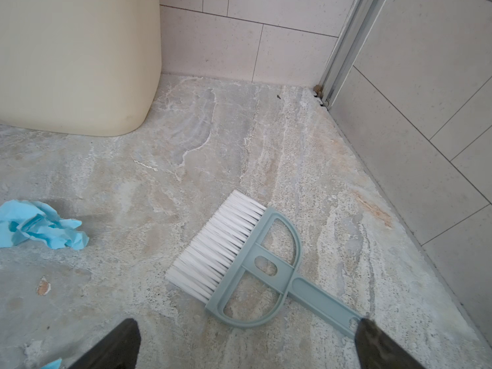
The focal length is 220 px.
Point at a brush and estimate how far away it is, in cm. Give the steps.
Position in the image: (220, 253)
Endpoints: (240, 328), (302, 251)
Span in the image = √((302 − 240)² + (328 − 251)²) = 99 px
True span ≈ 8.4 cm
Depth = focal length × true span / span in the image = 220 × 8.4 / 99 = 18.7 cm
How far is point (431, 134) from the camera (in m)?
0.29
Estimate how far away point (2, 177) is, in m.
0.20
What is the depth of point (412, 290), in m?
0.21
